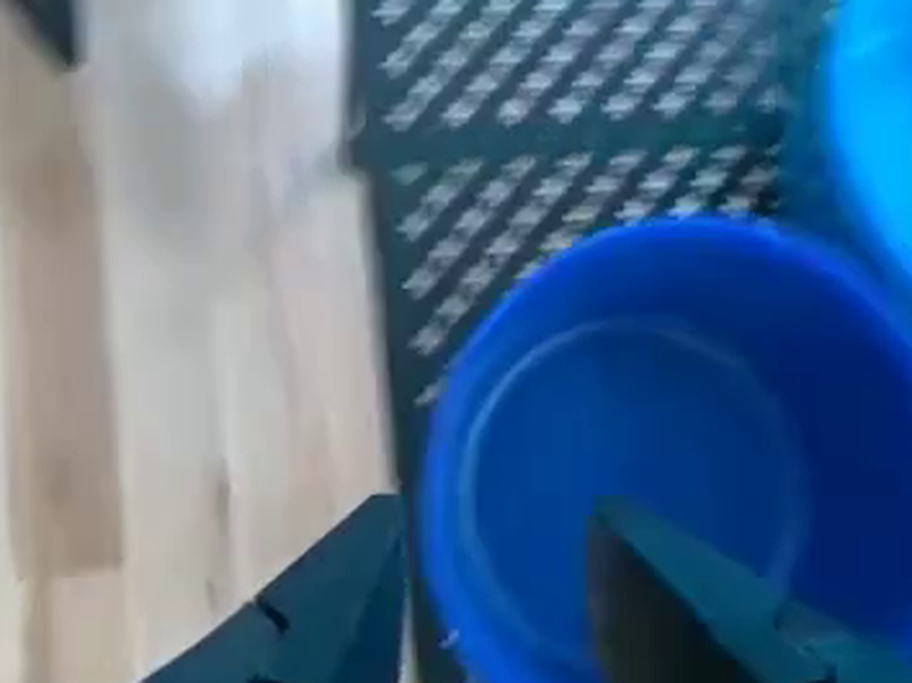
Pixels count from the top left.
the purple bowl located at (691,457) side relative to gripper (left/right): right
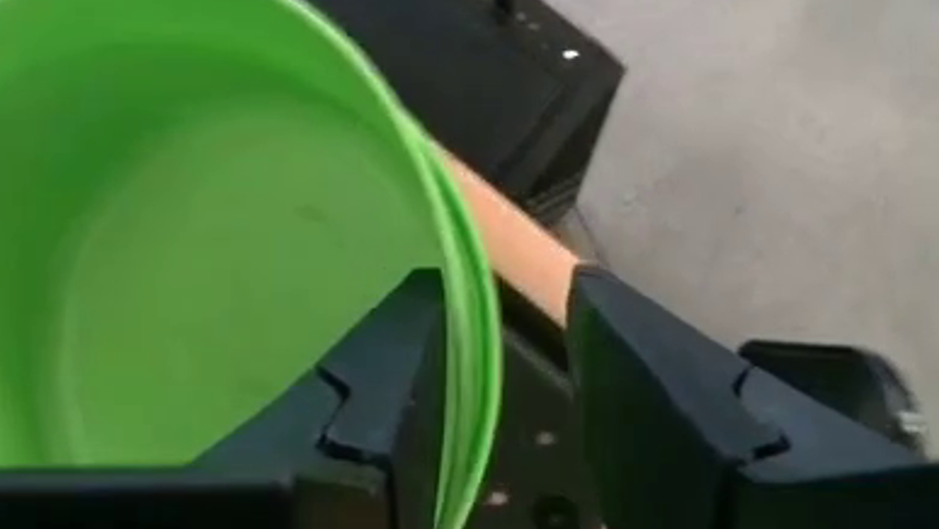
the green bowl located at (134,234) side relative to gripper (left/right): left
